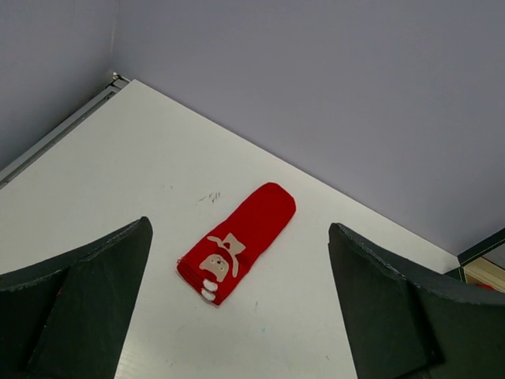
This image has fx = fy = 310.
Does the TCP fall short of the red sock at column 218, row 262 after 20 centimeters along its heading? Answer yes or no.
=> No.
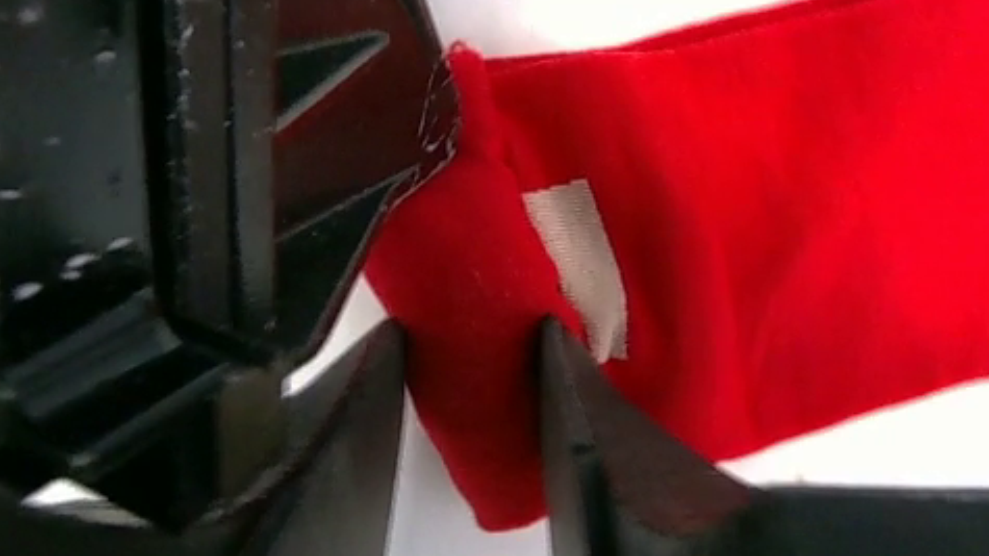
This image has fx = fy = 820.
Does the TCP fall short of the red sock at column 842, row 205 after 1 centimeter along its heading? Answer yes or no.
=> Yes.
